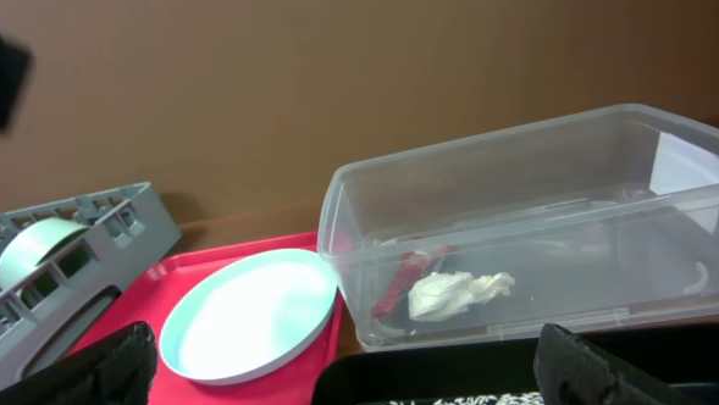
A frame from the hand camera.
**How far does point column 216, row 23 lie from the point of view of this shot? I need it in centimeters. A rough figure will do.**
54 centimeters.

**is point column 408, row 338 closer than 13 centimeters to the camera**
No.

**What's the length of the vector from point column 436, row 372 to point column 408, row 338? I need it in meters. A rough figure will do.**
0.05 meters.

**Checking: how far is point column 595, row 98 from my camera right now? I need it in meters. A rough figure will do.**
0.55 meters.

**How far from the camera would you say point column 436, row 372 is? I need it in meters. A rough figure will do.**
0.27 meters.

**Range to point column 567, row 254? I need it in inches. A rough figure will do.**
11 inches.

